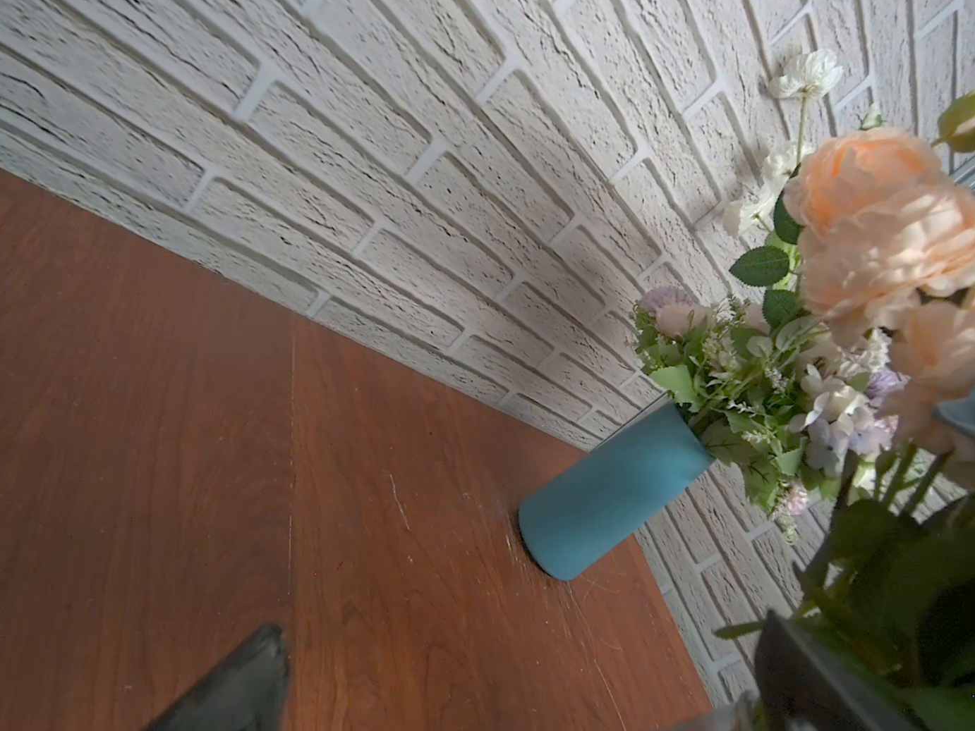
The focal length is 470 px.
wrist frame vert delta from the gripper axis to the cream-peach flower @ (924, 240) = up by 36 mm
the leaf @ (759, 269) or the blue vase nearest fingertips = the leaf
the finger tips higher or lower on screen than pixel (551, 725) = higher
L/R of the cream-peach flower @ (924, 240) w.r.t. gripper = right
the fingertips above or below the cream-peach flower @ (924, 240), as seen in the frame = below
